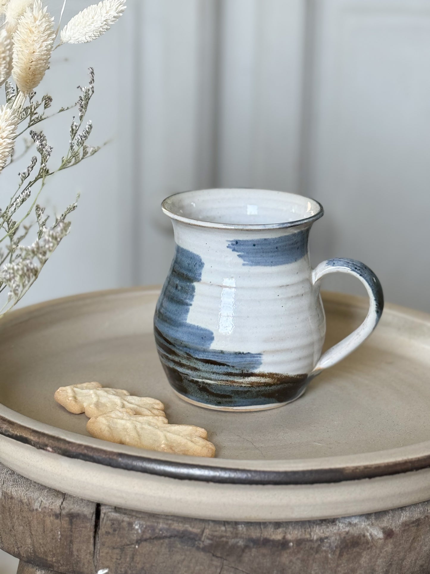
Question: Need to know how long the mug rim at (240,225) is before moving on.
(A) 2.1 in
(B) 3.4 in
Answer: B

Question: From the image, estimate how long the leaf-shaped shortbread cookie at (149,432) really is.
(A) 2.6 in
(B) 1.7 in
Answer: A

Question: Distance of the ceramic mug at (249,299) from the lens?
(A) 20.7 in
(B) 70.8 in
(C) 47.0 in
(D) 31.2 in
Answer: A

